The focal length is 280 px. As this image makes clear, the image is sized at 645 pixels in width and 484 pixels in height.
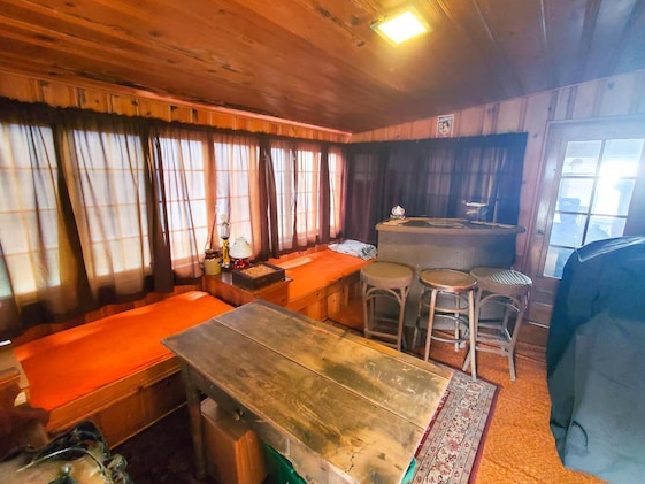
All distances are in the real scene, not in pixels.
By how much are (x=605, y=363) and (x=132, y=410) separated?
8.55 ft

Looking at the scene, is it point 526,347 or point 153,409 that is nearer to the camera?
point 153,409

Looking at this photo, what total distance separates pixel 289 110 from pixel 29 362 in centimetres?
260

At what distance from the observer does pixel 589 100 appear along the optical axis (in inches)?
93.6

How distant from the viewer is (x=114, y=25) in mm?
1137

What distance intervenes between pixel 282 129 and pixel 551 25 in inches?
94.2

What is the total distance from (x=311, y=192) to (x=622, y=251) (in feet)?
9.38

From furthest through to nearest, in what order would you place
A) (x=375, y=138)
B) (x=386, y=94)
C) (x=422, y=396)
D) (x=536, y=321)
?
(x=375, y=138) > (x=536, y=321) > (x=386, y=94) > (x=422, y=396)

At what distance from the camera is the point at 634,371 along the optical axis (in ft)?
4.49

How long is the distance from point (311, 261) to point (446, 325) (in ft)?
5.48

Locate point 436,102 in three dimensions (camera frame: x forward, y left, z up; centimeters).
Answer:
(268, -112, 138)

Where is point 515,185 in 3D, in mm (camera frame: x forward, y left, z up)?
(2764, -1954, 578)

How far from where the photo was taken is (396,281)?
82.7 inches

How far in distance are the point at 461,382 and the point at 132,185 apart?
290 cm

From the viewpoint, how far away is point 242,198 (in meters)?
2.83

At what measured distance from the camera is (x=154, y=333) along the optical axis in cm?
189

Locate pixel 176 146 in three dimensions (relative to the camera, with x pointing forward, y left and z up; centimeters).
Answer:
(225, 120, 79)

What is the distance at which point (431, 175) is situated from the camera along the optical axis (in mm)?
3236

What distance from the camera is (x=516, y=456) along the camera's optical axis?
5.20ft

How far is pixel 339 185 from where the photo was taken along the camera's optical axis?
13.1 ft

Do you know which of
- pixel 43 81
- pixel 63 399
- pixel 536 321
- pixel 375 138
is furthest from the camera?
pixel 375 138

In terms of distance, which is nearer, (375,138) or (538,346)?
(538,346)

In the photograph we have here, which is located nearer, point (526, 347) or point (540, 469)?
point (540, 469)
